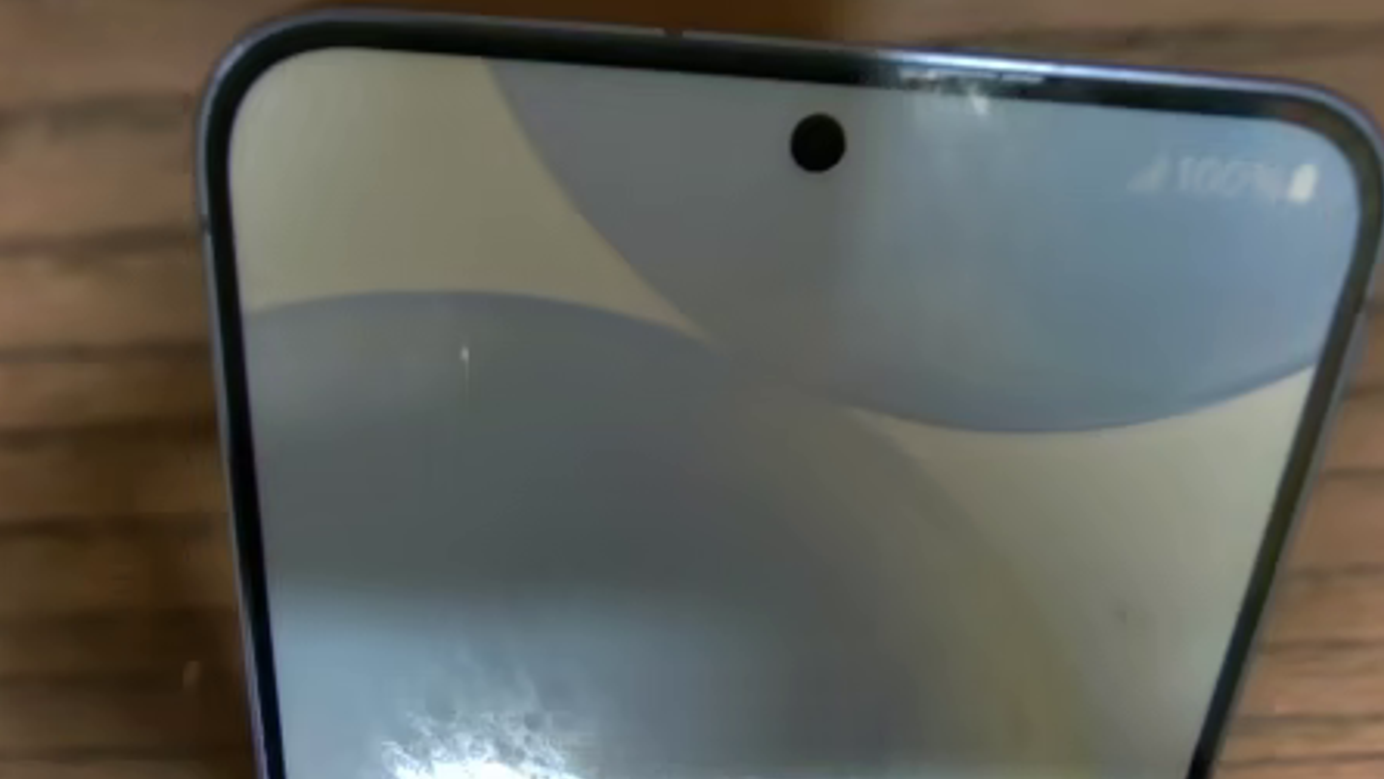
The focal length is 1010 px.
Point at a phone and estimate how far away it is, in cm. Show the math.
Position in the image: (786, 358)
Edge pixels: (237, 547), (1280, 547)
Size in the image = 1280 - 237 = 1043 px
True size ≈ 7.9 cm
Distance = focal length × true size / size in the image = 1010 × 7.9 / 1043 = 7.7 cm
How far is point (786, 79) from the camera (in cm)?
6.4
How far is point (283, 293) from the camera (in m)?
0.067
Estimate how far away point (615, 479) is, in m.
0.072
